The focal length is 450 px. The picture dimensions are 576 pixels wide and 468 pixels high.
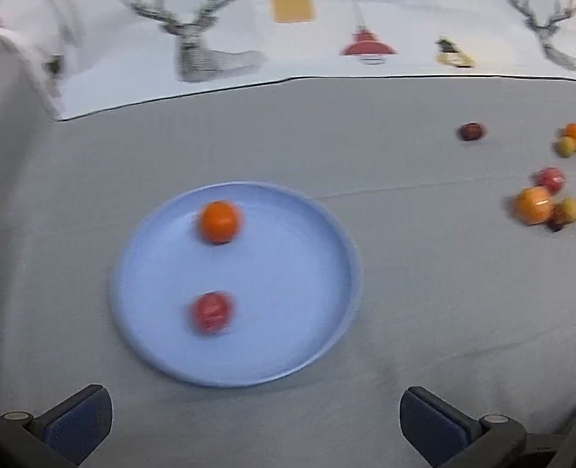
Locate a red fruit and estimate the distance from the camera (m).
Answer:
(211, 311), 0.331 m

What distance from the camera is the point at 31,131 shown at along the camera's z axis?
1.497 feet

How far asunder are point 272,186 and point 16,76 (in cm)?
32.8

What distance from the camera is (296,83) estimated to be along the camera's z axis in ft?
1.88

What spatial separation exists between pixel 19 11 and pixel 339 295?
1.752 feet

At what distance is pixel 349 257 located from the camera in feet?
1.21

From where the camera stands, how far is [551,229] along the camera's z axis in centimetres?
42.2

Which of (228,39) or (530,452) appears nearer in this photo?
(530,452)

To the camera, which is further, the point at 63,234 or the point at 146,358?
the point at 63,234

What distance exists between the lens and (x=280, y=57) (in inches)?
23.63

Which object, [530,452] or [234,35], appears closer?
[530,452]

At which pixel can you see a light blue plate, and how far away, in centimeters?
(290, 265), 38.2 centimeters

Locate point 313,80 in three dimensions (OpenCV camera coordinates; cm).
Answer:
(3.6, -20.8, 57.7)

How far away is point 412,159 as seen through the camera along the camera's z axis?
18.97 inches

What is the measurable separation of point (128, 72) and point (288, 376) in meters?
0.48

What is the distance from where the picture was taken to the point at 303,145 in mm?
493

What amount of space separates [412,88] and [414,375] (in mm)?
406

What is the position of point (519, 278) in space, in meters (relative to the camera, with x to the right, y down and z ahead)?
(0.222, 0.037, 0.383)

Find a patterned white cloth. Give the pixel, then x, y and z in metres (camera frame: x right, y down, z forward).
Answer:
(332,15), at (0.071, -0.334, 0.617)

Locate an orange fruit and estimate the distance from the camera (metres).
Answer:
(220, 221), 0.387 metres

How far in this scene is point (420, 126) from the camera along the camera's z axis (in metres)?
0.52
